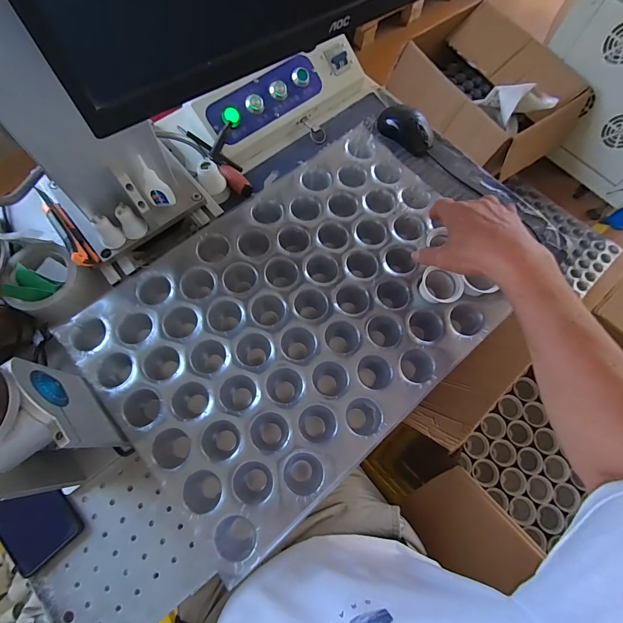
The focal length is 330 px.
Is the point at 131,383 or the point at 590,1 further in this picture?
the point at 590,1

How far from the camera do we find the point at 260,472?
0.390 metres

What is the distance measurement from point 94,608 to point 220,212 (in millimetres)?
521

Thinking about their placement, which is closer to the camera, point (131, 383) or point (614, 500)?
point (614, 500)

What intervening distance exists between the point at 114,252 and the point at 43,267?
3.64 inches

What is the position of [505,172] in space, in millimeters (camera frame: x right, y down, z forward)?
(762, -540, 1410)

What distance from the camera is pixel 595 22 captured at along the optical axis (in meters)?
1.333

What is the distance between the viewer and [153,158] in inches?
17.11

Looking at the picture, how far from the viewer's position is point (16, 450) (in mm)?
281

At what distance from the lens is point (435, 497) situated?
531mm

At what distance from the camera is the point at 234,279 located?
0.465m

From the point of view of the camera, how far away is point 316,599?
0.966 feet

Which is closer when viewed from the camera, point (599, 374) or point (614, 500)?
point (614, 500)

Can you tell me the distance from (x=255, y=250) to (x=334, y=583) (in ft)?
1.389

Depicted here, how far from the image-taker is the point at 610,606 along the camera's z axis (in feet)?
0.646

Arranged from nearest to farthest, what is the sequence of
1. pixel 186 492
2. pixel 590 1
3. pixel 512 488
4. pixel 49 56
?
pixel 49 56
pixel 186 492
pixel 512 488
pixel 590 1

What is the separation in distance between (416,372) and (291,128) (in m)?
0.476

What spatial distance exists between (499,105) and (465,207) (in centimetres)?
127.3

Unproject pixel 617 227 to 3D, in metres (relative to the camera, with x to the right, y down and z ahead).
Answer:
(1.353, -0.364, 1.596)

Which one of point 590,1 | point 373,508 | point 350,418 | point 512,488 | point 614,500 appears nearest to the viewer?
point 614,500

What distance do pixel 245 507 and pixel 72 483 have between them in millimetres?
216

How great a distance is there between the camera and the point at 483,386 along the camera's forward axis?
1.913 ft

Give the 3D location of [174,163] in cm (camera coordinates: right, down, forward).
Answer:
(-22.2, -23.5, 54.3)
